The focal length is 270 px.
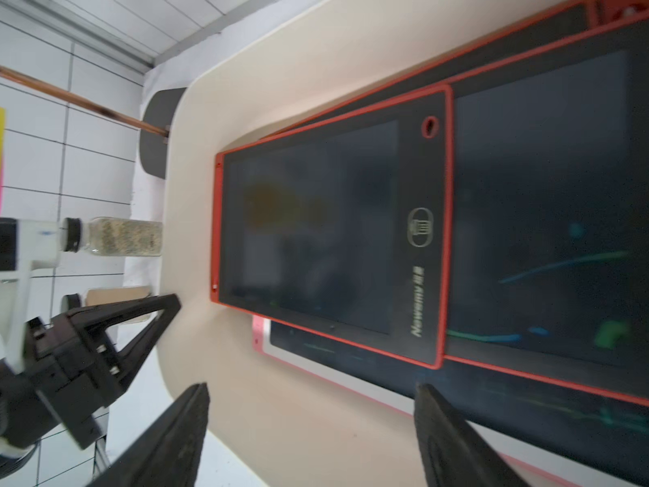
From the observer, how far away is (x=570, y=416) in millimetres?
132

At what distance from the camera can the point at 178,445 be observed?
6.9cm

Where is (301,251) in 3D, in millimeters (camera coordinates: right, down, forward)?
(-19, 6, 216)

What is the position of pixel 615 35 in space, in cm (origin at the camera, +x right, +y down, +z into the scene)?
(12.4, -8.3, 12.2)

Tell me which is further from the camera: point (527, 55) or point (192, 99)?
point (192, 99)

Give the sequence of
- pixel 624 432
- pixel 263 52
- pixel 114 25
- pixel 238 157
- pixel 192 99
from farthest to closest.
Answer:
pixel 114 25 > pixel 238 157 > pixel 192 99 > pixel 263 52 > pixel 624 432

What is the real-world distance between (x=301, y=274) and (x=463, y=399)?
0.416ft

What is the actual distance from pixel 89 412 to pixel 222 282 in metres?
0.130

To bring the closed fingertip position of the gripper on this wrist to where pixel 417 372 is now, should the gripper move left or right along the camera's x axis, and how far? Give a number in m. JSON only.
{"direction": "right", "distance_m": 0.061}

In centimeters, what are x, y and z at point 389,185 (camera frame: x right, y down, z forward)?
(4.0, -3.4, 17.5)

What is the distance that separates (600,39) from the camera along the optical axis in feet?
0.410

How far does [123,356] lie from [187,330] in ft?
0.176

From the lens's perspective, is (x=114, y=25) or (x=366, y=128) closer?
(x=366, y=128)

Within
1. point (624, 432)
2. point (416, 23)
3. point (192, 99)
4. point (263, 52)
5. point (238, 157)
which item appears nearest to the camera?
point (624, 432)

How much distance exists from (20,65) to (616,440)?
28.97 inches

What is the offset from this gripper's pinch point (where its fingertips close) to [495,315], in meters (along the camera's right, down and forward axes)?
(0.092, -0.016, 0.049)

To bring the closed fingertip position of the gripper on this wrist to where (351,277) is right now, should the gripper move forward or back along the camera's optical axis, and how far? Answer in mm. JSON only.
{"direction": "forward", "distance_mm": 95}

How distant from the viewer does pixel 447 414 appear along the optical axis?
8.1 cm

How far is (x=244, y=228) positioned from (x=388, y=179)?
0.469ft

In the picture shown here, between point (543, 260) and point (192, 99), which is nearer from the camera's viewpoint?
point (543, 260)

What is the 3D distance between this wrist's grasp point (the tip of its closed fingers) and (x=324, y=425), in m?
0.149

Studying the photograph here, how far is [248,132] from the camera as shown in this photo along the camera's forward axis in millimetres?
270

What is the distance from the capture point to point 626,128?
12.0cm

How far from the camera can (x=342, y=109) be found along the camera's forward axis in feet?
0.664

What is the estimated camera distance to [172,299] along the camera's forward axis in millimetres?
251

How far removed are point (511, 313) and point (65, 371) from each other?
0.275 meters

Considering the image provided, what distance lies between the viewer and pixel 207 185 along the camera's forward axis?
26.5 cm
